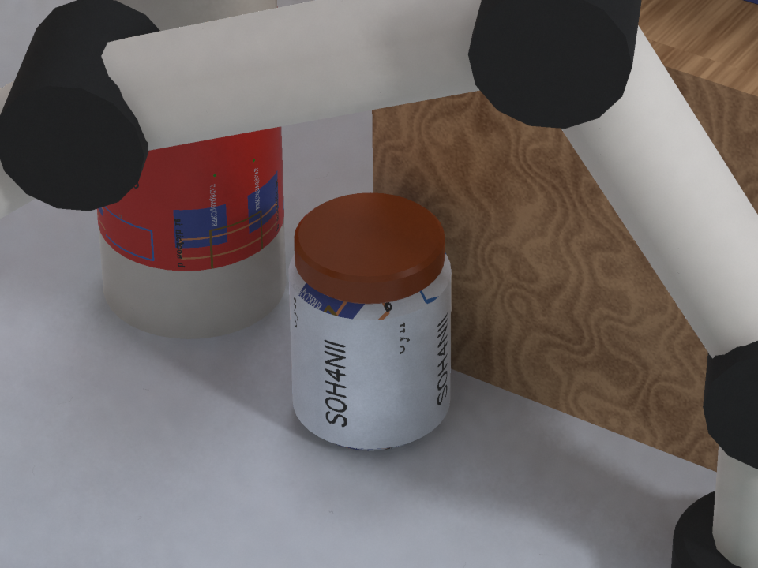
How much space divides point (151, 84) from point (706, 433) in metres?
0.32

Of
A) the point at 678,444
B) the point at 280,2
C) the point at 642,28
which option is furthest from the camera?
the point at 280,2

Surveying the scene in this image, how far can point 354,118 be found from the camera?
64.84 inches

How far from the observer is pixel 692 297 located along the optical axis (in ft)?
4.06

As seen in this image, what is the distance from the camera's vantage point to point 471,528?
1392mm

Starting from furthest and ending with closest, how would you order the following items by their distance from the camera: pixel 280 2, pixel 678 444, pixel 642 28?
pixel 280 2, pixel 678 444, pixel 642 28

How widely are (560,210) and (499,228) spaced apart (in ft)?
0.12

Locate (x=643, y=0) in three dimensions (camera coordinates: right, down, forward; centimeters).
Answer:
(11.2, -12.0, 135.6)

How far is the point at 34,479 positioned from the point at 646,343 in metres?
0.28

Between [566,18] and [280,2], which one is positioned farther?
[280,2]

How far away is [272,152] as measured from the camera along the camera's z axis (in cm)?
146.9

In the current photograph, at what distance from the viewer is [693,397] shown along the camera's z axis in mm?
1405

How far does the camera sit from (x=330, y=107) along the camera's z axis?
48.21 inches

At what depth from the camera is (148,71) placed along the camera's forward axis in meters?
1.25

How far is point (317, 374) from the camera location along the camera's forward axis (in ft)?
4.63

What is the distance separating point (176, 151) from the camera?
4.712ft

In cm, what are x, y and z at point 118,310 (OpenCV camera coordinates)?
(-12.3, 1.3, 151.2)

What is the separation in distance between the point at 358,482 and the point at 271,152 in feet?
0.53

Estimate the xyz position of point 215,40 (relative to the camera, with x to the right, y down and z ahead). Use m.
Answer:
(-0.063, -0.094, 1.237)

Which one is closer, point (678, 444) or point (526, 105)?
point (526, 105)

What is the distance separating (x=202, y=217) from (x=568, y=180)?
18.2 centimetres

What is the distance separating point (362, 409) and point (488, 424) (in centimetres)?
6.8

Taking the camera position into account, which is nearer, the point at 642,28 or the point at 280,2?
the point at 642,28
